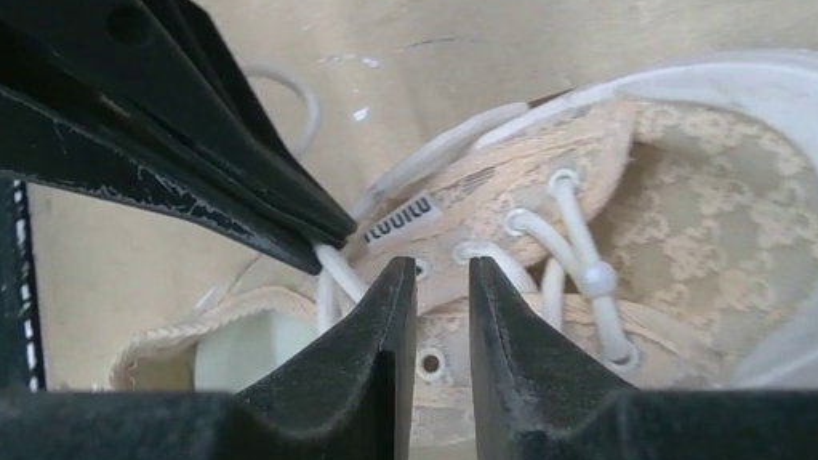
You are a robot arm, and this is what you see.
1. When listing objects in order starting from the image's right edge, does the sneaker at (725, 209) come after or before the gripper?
before
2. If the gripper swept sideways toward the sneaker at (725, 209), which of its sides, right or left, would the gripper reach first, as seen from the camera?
left
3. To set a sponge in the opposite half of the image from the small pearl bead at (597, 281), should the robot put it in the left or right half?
left
